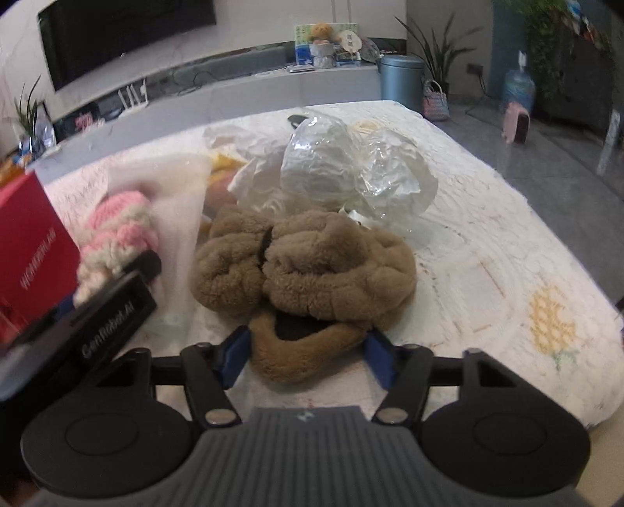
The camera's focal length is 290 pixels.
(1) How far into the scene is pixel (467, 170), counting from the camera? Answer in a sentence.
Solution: The camera is 27.9 cm from pixel (467, 170).
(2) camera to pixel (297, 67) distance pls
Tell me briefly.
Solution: Somewhere near 140.5 cm.
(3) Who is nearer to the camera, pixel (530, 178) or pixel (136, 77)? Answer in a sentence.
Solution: Pixel (530, 178) is in front.
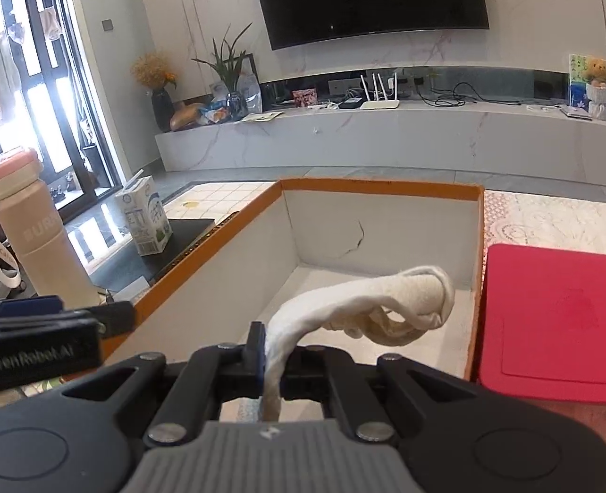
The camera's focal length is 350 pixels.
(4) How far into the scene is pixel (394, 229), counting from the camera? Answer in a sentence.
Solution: The camera is 33.0 cm from pixel (394, 229).
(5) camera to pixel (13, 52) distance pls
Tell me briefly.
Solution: Somewhere near 176.8 cm.
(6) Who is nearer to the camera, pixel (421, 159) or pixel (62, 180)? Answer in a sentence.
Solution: Pixel (421, 159) is in front.
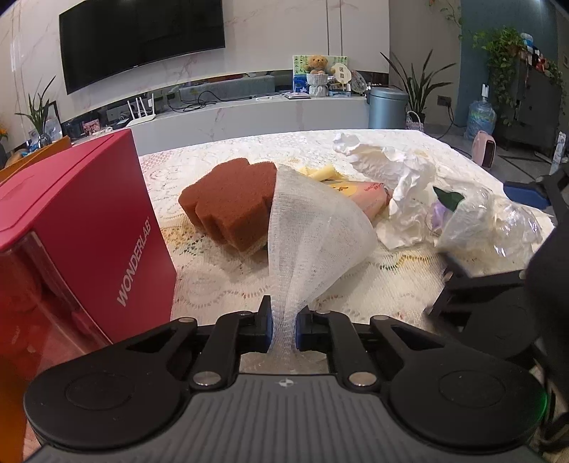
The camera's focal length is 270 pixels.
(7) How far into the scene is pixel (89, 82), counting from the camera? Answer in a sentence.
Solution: The camera is 118.0 cm from pixel (89, 82).
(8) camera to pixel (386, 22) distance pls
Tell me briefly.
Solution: Somewhere near 132.5 cm.
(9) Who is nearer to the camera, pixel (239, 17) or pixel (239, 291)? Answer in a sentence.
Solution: Pixel (239, 291) is in front.
